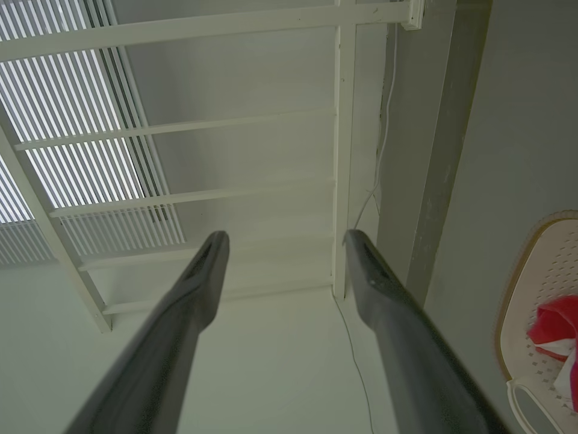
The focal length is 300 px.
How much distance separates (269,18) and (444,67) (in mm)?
371

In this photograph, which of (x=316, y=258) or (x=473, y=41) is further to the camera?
(x=316, y=258)

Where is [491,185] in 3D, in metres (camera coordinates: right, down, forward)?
(0.399, -0.063, 0.591)

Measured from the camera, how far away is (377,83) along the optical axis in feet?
2.983

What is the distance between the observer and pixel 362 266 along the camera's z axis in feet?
0.289

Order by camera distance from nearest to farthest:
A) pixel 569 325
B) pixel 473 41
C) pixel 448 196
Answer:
pixel 569 325
pixel 473 41
pixel 448 196

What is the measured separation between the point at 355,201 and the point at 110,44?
85.1cm

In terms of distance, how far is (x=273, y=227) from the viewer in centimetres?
111.9

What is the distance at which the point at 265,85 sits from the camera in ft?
2.973

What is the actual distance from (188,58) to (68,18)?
297 millimetres

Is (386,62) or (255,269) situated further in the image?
(255,269)

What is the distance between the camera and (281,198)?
3.579 ft

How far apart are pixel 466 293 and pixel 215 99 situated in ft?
2.865

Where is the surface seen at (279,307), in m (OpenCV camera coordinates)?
(-0.033, 0.319, 1.042)

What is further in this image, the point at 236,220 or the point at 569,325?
the point at 236,220

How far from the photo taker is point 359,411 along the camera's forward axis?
3.228ft

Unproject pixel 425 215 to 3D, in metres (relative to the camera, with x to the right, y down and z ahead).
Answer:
(0.341, -0.004, 0.753)

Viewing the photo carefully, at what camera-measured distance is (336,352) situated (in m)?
1.022

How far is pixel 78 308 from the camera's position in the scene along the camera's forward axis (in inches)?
41.70

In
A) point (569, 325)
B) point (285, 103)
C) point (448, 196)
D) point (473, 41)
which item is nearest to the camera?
point (569, 325)

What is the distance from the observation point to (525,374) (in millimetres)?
426

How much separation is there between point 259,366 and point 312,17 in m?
1.015

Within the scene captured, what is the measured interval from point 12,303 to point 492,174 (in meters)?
1.593
